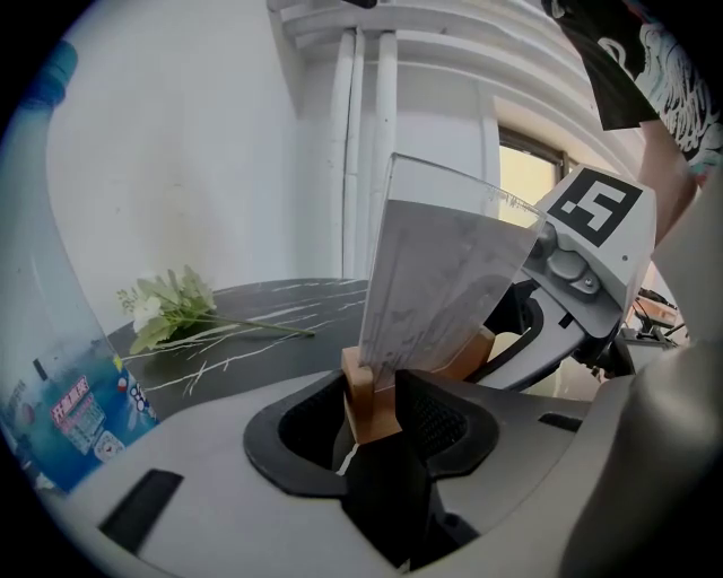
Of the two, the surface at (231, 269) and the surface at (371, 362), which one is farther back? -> the surface at (231, 269)
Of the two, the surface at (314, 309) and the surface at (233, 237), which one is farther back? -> the surface at (233, 237)
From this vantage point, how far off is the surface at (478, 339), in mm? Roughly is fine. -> 105 millimeters
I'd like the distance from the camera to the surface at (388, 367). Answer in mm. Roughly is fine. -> 94 millimeters
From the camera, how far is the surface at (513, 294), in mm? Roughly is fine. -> 110 millimeters
